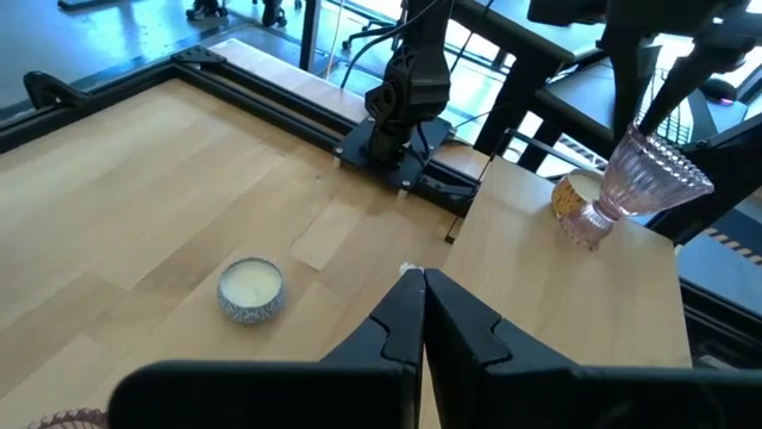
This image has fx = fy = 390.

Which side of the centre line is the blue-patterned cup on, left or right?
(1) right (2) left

(2)

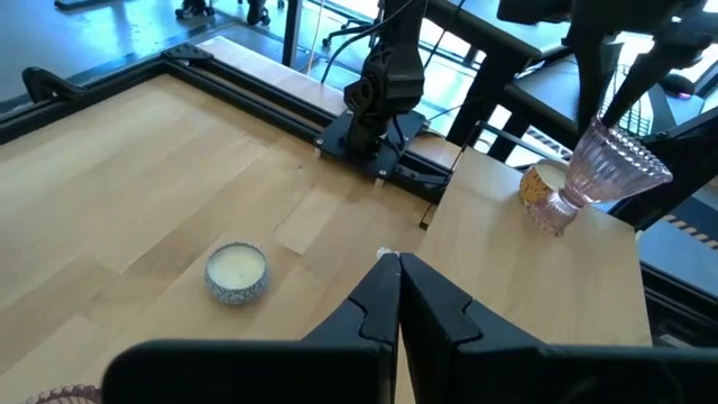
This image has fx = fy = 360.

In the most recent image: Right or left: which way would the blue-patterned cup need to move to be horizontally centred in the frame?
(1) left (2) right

(2)

